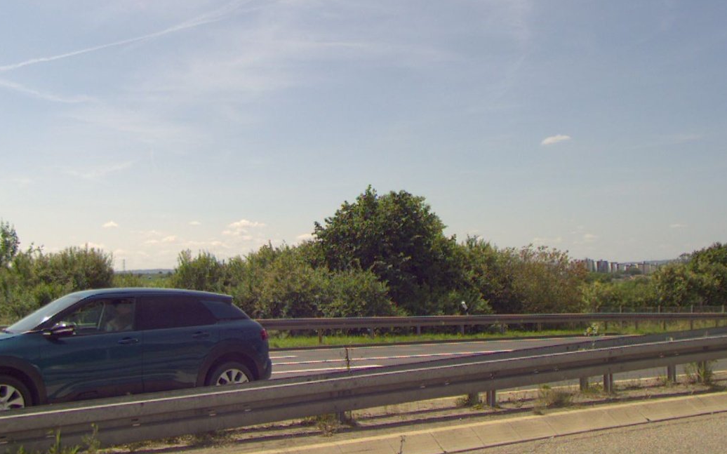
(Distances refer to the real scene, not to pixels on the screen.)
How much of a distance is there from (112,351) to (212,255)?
2103cm

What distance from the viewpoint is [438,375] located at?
23.8 ft

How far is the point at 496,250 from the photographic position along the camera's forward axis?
31.3 meters

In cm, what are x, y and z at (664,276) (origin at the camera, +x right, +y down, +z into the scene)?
(2284, 375, 5596)

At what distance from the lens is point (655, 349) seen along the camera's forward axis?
9355 mm

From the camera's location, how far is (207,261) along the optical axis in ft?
91.5

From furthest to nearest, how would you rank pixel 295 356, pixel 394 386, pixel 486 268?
pixel 486 268
pixel 295 356
pixel 394 386

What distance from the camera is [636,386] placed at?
909cm

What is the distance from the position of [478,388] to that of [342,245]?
1871 cm

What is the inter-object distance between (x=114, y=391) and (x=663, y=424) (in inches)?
217

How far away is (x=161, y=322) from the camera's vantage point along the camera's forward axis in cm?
760

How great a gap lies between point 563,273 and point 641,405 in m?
24.2

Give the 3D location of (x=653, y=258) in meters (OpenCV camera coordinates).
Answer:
(22.16, 2.47, 56.50)

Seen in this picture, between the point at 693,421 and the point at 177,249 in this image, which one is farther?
the point at 177,249

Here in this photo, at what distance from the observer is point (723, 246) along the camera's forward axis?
58354mm

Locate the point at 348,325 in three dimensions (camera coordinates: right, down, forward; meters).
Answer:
(-0.58, 3.45, 25.02)

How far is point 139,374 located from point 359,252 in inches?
791

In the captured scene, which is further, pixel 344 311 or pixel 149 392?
pixel 344 311

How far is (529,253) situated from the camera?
3243 centimetres

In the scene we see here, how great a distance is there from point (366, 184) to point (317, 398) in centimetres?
2203

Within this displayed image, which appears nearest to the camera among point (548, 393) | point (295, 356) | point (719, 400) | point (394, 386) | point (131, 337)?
point (394, 386)

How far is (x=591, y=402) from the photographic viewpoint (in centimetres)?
773

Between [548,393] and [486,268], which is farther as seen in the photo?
[486,268]
